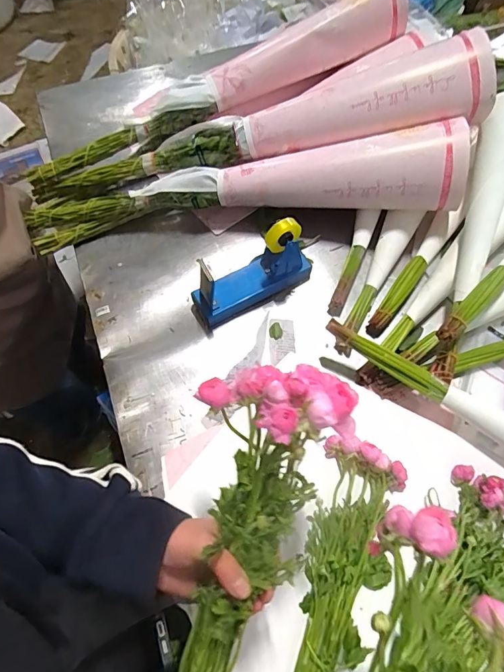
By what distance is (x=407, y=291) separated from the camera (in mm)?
684

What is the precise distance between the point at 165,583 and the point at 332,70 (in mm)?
889

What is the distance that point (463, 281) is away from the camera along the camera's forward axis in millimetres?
627

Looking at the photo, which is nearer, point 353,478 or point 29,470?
point 29,470

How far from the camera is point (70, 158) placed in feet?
2.377

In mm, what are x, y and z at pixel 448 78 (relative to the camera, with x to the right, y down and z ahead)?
(315, -413, 629)

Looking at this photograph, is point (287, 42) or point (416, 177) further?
point (287, 42)

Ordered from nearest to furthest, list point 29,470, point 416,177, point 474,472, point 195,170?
point 29,470 → point 474,472 → point 416,177 → point 195,170

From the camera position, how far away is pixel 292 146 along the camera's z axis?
69.9 centimetres

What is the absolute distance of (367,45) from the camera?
0.762m

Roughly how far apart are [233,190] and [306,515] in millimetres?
517

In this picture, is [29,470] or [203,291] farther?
[203,291]

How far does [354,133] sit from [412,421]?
47.9 cm

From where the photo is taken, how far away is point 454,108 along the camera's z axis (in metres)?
0.641

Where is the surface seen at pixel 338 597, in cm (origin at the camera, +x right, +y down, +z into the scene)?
(10.0, 30.2, 48.3)

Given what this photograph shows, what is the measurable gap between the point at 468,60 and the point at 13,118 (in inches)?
92.72

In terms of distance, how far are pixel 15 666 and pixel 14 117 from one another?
2635mm

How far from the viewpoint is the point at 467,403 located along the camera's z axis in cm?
55.9

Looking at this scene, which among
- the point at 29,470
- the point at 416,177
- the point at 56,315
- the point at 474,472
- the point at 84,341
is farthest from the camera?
the point at 84,341

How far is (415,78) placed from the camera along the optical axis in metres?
0.638

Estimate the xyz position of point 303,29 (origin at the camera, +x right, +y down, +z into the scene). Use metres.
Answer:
(0.097, -0.585, 0.742)

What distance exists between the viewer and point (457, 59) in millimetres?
627

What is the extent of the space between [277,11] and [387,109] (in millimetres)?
1210
